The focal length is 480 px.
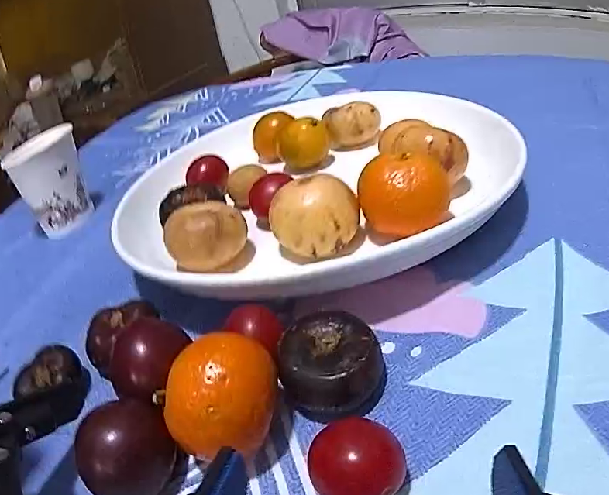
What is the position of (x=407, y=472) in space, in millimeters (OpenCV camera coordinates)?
(34, 75, 144)

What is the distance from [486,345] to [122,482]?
5.91 inches

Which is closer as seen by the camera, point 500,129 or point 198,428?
point 198,428

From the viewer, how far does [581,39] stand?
3.570 ft

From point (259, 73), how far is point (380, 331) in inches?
44.79

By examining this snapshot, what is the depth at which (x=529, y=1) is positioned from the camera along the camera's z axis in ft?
3.89

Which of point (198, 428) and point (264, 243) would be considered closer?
point (198, 428)

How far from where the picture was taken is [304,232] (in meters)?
0.23

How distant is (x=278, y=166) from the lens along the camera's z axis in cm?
36.5

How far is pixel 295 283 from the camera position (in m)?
0.20

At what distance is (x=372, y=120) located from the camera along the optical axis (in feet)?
1.15

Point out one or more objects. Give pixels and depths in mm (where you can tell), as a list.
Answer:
- orange [221, 394]: 145 mm
- red cherry tomato [357, 464]: 126 mm
- plate [493, 193]

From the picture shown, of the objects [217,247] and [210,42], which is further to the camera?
[210,42]

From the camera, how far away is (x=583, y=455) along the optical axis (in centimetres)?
12.8

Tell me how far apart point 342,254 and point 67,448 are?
0.543 ft

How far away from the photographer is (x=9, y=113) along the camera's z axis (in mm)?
1665

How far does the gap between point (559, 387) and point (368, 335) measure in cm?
7.7

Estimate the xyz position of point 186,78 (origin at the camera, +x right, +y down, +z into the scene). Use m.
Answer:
(-0.363, -0.516, 1.354)
